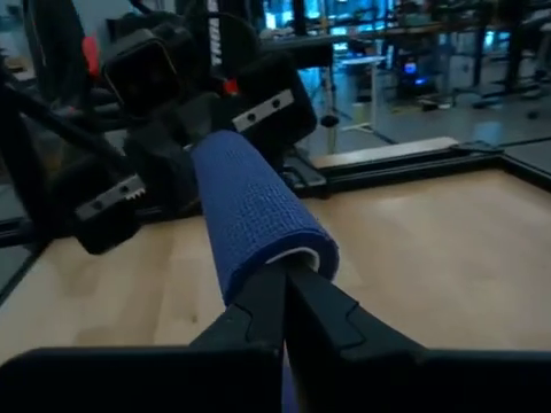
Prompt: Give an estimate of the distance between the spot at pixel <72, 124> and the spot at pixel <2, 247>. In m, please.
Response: 0.24 m

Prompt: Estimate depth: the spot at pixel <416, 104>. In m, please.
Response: 4.27 m

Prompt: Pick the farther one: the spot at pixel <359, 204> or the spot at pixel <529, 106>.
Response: the spot at pixel <529, 106>

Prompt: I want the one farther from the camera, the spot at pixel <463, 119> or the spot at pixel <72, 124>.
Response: the spot at pixel <463, 119>

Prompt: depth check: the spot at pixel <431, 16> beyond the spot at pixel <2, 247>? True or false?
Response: true

